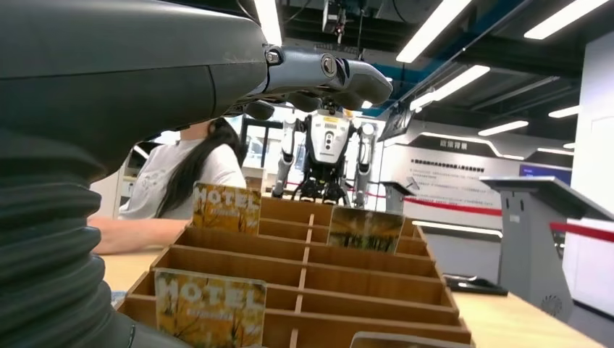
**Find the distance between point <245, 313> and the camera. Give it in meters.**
It's 0.157 m away.

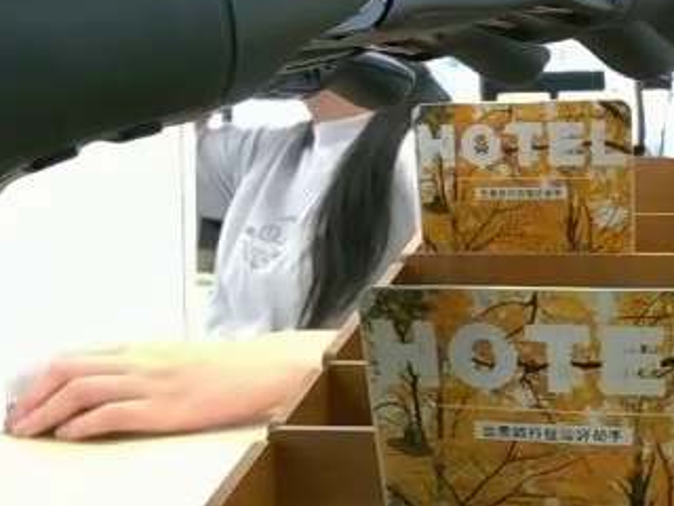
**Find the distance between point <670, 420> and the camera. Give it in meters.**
It's 0.124 m away.

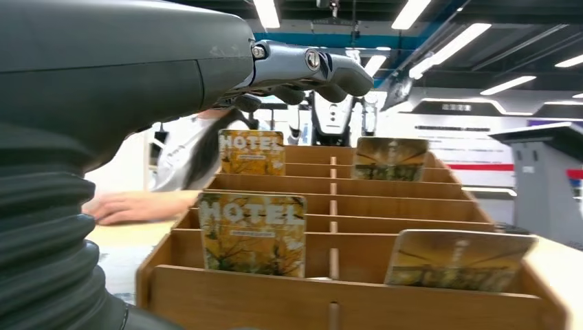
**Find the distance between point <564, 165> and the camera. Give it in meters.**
It's 1.222 m away.

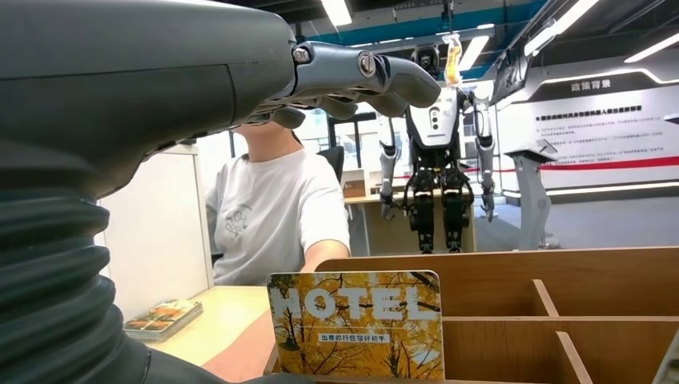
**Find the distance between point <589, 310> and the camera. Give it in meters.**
It's 0.141 m away.

